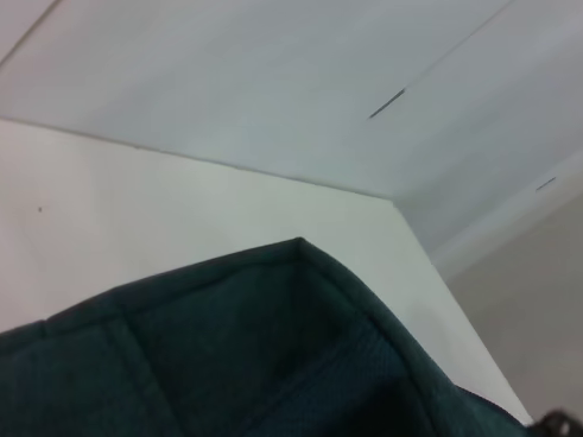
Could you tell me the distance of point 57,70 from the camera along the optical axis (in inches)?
17.30

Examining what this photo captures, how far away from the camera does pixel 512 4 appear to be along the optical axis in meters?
0.616

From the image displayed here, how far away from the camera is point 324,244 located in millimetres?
713

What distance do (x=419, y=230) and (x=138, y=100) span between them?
70.3cm

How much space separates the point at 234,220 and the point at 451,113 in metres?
0.301

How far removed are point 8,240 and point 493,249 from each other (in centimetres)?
120.4

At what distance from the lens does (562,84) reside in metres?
0.852

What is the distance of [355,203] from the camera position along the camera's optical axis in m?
0.843

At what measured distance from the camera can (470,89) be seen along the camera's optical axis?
0.740 m

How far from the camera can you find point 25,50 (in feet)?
1.353

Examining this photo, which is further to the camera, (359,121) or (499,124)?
(499,124)

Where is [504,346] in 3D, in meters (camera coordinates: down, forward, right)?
(0.258, 1.458, 0.428)

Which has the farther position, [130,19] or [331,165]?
[331,165]

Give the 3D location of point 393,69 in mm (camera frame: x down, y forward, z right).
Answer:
(-130, 625, 89)

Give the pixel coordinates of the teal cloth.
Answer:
[213,386]

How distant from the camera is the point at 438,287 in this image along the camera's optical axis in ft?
2.942

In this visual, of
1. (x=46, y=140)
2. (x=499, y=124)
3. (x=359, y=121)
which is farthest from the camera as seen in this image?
(x=499, y=124)

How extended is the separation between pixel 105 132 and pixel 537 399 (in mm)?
1173
